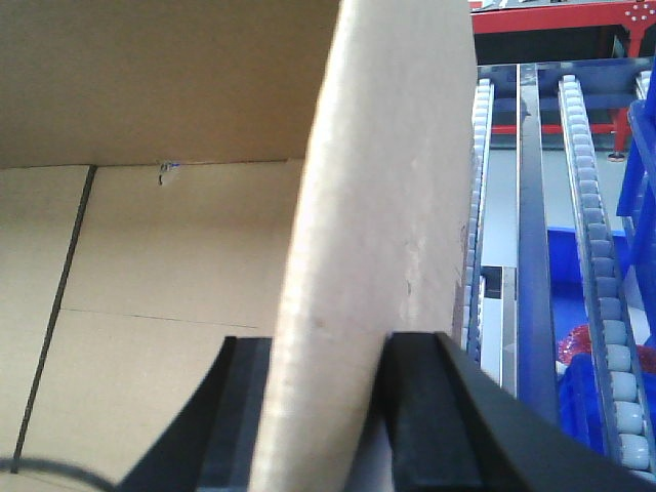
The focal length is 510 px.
Operator: Less than 20 cm between the lens and the spot at pixel 318,427? Return JSON.
Robot: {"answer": true}
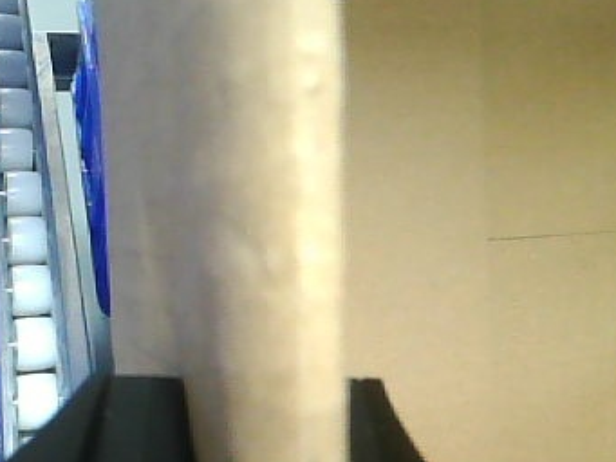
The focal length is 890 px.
Operator: Less than 7 cm between the lens and the spot at pixel 371,437? Return JSON.
Robot: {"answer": false}
